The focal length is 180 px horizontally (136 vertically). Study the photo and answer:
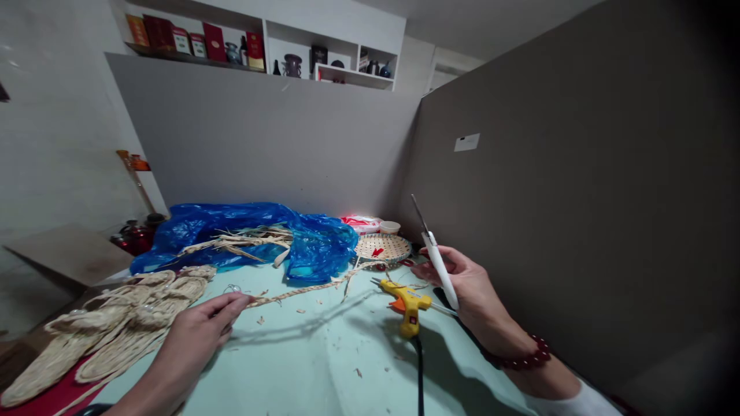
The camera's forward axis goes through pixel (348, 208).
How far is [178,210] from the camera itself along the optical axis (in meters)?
0.482

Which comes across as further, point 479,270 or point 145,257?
point 145,257

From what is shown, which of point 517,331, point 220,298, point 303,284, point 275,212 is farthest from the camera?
point 275,212

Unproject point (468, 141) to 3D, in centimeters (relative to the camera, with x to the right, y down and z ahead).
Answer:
(26.6, -19.6, 39.8)

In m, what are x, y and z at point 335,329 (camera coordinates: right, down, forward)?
(-0.021, 0.263, 0.292)

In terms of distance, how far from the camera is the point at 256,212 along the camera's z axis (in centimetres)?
51.7

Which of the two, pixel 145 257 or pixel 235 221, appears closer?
pixel 145 257

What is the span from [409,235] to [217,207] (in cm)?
61.9

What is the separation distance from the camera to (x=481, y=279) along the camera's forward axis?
0.742 feet

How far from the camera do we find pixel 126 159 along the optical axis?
1.346 m

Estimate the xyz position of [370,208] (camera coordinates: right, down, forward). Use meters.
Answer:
(0.084, -0.001, 0.683)

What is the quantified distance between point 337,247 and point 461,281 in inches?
11.69

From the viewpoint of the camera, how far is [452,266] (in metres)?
0.265

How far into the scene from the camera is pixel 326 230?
568 millimetres

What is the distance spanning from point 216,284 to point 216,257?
0.307 ft

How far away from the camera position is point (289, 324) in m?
0.297

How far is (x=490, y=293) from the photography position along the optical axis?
21.2 centimetres

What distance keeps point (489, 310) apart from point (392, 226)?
40.2cm

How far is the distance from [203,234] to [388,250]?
1.718 ft

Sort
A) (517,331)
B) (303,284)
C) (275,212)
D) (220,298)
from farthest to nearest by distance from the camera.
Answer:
(275,212) > (303,284) > (220,298) > (517,331)

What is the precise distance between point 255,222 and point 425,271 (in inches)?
20.31

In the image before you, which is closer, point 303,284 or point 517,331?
point 517,331

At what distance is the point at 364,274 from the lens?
435 millimetres
